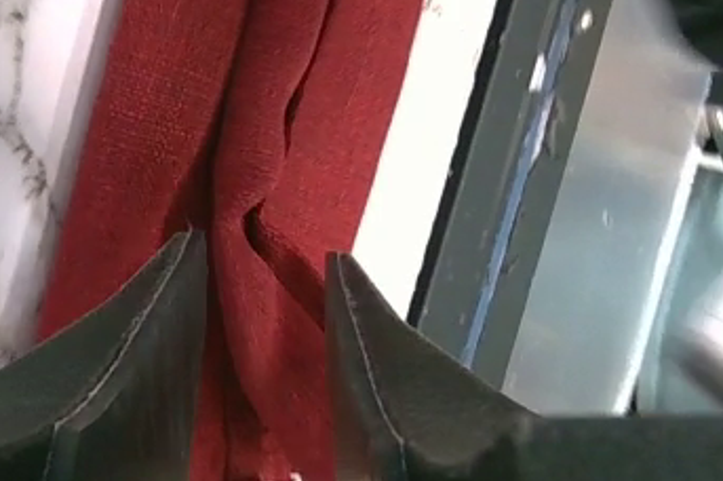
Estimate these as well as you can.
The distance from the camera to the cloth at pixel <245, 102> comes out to 180 mm.
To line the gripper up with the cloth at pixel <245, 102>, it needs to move 5 mm to the left.
